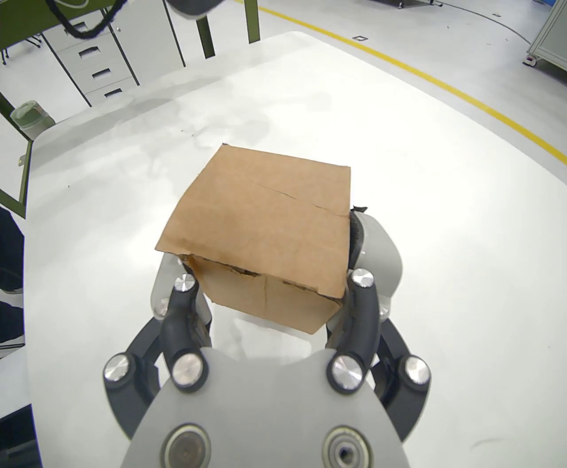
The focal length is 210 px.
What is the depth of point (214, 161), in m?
0.12
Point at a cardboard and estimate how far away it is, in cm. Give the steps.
Position in the image: (260, 226)
Opposite edges: (178, 204), (347, 256)
Size in pixels = sqrt((347 - 178)^2 + (256 - 204)^2) = 177 px
Physical size ≈ 7.9 cm
Distance from the camera = focal length * physical size / size in pixels = 210 * 7.9 / 177 = 9.4 cm
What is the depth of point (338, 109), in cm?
30.6
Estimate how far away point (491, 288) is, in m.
0.17
